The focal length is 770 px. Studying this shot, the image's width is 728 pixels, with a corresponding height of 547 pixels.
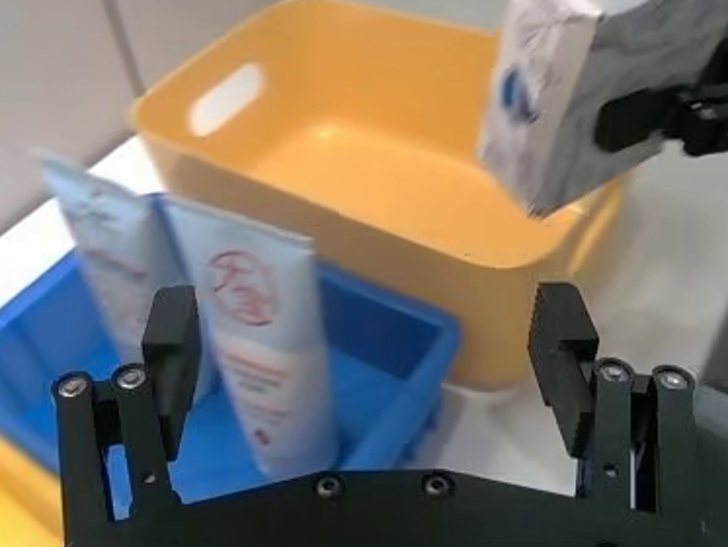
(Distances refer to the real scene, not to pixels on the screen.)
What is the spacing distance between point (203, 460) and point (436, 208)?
27.9cm

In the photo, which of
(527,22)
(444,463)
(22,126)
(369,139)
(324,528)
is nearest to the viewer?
(324,528)

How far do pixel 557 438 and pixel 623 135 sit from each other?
0.246 metres

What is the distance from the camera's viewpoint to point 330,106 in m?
0.679

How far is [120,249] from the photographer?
0.365m

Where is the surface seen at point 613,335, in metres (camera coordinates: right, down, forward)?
(0.168, 0.041, 0.526)

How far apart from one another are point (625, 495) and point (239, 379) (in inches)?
10.60

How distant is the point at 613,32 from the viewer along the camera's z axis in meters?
0.212

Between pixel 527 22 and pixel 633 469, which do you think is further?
pixel 527 22

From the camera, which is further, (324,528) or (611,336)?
(611,336)

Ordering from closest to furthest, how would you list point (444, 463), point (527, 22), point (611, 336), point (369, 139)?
point (527, 22) < point (444, 463) < point (611, 336) < point (369, 139)

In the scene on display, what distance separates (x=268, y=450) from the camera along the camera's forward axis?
413mm

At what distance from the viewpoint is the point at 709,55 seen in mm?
253

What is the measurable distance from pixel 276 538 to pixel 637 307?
1.570ft

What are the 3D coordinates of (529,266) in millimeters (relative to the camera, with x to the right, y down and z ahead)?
(84, -4, 391)

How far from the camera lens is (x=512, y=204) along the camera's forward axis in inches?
24.65

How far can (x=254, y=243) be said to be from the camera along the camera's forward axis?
12.70 inches

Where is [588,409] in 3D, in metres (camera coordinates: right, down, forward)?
(0.043, 0.026, 0.149)

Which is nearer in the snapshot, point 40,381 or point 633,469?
point 633,469

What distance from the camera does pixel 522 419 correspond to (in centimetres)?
47.1

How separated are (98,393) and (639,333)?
0.448 metres

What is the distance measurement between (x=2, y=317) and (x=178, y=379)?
33.4 centimetres

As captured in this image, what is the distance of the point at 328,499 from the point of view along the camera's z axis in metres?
0.117
